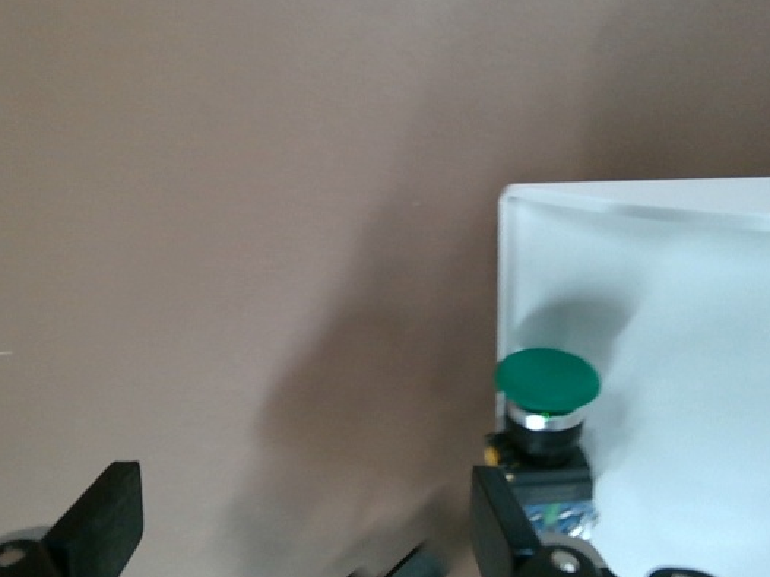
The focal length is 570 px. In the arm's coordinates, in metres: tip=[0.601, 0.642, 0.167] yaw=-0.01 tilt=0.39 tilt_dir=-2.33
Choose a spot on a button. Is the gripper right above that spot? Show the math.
Button: pixel (545, 403)
Spot straight below the gripper: (406, 266)
Error right in the picture ≈ 0.070 m
Error up in the picture ≈ -0.014 m
Picture right, in the arm's axes = (cos(yaw), sin(yaw)) = (cos(-0.01), sin(-0.01)) = (1.000, -0.010)
Picture up, in the arm's axes = (-sin(yaw), cos(yaw)) = (0.010, 1.000)
Move = error right × picture right + error up × picture up = 0.070 × (1.000, -0.010) + (-0.014) × (0.010, 1.000) = (0.070, -0.015) m
Target = tip + move = (0.601, 0.642) + (0.070, -0.015) = (0.671, 0.627) m
Distance to move = √(0.070² + (-0.015)²) = 0.072 m
Lined up (within 0.02 m)? 0.072 ≥ 0.02, so no
